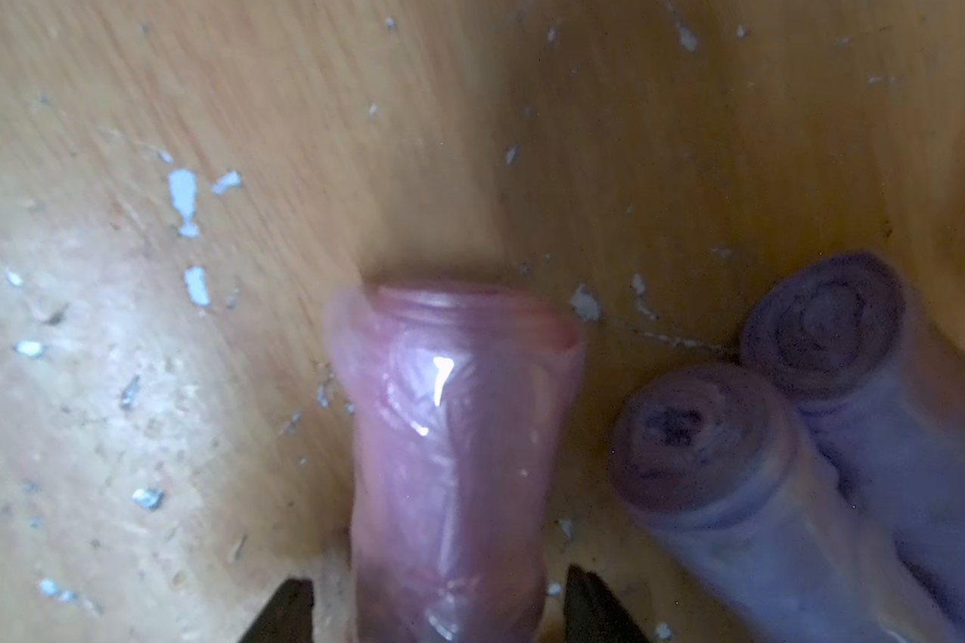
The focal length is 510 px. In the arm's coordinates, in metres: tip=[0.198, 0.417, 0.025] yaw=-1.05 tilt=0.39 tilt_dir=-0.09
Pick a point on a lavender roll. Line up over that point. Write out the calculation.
Lavender roll: at (898, 405)
Spot straight below the gripper: (412, 549)
Error right in the image ≈ 0.084 m
Error up in the image ≈ 0.035 m
Image right, in the arm's axes = (cos(yaw), sin(yaw)) = (cos(-1.05), sin(-1.05)) = (0.498, -0.867)
Image up, in the arm's axes = (-sin(yaw), cos(yaw)) = (0.867, 0.498)
Move = error right × image right + error up × image up = 0.084 × (0.498, -0.867) + 0.035 × (0.867, 0.498) = (0.072, -0.055) m
Target = tip + move = (0.198, 0.417) + (0.072, -0.055) = (0.270, 0.362) m
Length of the move = √(0.072² + (-0.055)²) = 0.091 m
Lined up before moving (within 0.02 m)? 0.091 ≥ 0.02, so no
